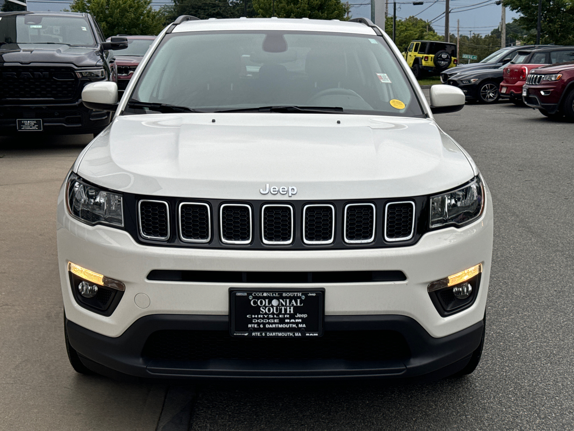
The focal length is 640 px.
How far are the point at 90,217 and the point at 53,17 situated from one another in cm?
895

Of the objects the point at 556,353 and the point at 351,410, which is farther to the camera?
the point at 556,353

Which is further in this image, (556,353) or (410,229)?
(556,353)

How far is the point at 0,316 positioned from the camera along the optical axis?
3732 mm

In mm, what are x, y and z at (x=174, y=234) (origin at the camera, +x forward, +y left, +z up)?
(2375, 416, -70)

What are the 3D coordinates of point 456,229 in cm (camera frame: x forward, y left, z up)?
(252, -67, -6)

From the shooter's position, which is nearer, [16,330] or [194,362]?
[194,362]

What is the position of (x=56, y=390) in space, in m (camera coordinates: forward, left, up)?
(2.94, 1.06, -0.81)

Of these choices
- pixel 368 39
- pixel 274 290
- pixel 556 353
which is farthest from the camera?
pixel 368 39

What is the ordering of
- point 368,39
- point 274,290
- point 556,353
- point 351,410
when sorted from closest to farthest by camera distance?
point 274,290 < point 351,410 < point 556,353 < point 368,39

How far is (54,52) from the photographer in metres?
9.18

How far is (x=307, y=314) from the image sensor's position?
92.4 inches

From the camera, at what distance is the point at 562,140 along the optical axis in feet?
37.7

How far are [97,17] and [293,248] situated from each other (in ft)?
161

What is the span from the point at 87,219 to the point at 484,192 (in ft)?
5.41

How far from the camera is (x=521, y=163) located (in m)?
9.31

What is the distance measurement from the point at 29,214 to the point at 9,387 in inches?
132

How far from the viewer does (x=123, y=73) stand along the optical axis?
47.9 feet

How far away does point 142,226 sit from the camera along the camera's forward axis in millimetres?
2410

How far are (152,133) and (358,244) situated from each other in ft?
3.80

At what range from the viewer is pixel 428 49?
1609 inches

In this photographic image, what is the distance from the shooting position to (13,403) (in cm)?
282

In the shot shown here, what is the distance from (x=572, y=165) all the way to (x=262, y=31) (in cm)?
666
